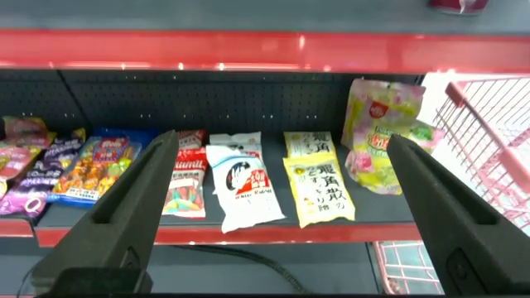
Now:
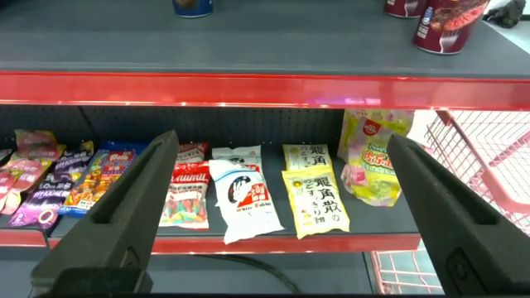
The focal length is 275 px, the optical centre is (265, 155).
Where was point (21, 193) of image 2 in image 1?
[8, 181]
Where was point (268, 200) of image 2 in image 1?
[269, 187]
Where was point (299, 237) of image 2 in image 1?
[301, 226]
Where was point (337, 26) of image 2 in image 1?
out of view
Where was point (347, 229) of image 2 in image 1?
[352, 218]
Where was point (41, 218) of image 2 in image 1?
[28, 206]
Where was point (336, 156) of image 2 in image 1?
[340, 144]
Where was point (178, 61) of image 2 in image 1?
[169, 21]
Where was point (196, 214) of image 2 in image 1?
[192, 202]
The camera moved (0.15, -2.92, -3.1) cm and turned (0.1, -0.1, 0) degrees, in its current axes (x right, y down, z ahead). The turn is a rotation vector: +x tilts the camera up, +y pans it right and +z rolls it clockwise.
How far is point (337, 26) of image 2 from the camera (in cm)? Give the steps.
In image 1: out of view, so can't triangulate
Depth by eye ≈ 38.6 cm
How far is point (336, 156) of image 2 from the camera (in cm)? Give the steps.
In image 1: (340, 144)
Lens distortion: small
Corrected for the turn = (340, 144) rotated by (-0.1, 0.1, 0) degrees = (341, 144)
Shift in y = 144 - 156 = -12 px
Pixels from centre = 144 - 155 = -11 px
Depth = (focal length * move down - pixels from centre * move ahead) / shift = (275 * (-2.92) - (-11) * (-3.1)) / (-12) = (-803 - 34.1) / (-12) = -837.1 / (-12) = 69.8 cm
